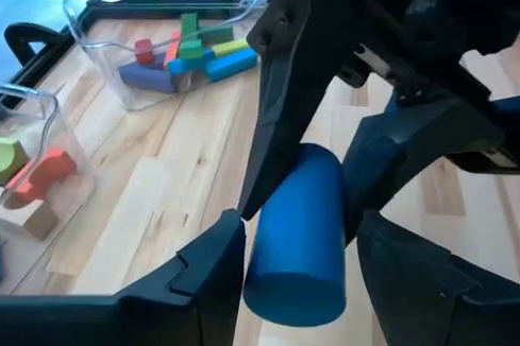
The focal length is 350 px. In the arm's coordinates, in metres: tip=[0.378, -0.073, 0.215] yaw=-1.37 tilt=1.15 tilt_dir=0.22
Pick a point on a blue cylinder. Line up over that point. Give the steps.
Blue cylinder: pixel (294, 287)
Where the gripper would land: (299, 228)
Error right in the picture: about -0.003 m
Error up in the picture: about -0.021 m
Picture right, in the arm's axes = (cos(yaw), sin(yaw)) = (cos(-1.37), sin(-1.37)) = (0.199, -0.980)
Picture up, in the arm's axes = (-sin(yaw), cos(yaw)) = (0.980, 0.199)
Move = error right * picture right + error up * picture up = -0.003 * (0.199, -0.980) + (-0.021) * (0.980, 0.199) = (-0.021, -0.001) m
Target = tip + move = (0.378, -0.073) + (-0.021, -0.001) = (0.357, -0.074) m
Length of the move = sqrt((-0.021)^2 + (-0.001)^2) = 0.021 m
Already lined up (within 0.02 m)? 0.021 >= 0.02, so no
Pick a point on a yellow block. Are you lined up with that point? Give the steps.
Yellow block: pixel (225, 48)
Where the gripper would land: (299, 228)
Error right in the picture: about -0.078 m
Error up in the picture: about 0.421 m
Picture right, in the arm's axes = (cos(yaw), sin(yaw)) = (cos(-1.37), sin(-1.37)) = (0.199, -0.980)
Picture up, in the arm's axes = (-sin(yaw), cos(yaw)) = (0.980, 0.199)
Move = error right * picture right + error up * picture up = -0.078 * (0.199, -0.980) + 0.421 * (0.980, 0.199) = (0.397, 0.160) m
Target = tip + move = (0.378, -0.073) + (0.397, 0.160) = (0.775, 0.087) m
Length of the move = sqrt(0.397^2 + 0.160^2) = 0.428 m
Lined up (within 0.02 m)? 0.428 >= 0.02, so no
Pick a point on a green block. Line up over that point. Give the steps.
Green block: pixel (190, 47)
Where the gripper would land: (299, 228)
Error right in the picture: about -0.120 m
Error up in the picture: about 0.388 m
Picture right, in the arm's axes = (cos(yaw), sin(yaw)) = (cos(-1.37), sin(-1.37)) = (0.199, -0.980)
Picture up, in the arm's axes = (-sin(yaw), cos(yaw)) = (0.980, 0.199)
Move = error right * picture right + error up * picture up = -0.120 * (0.199, -0.980) + 0.388 * (0.980, 0.199) = (0.356, 0.195) m
Target = tip + move = (0.378, -0.073) + (0.356, 0.195) = (0.734, 0.122) m
Length of the move = sqrt(0.356^2 + 0.195^2) = 0.406 m
Already lined up (within 0.02 m)? 0.406 >= 0.02, so no
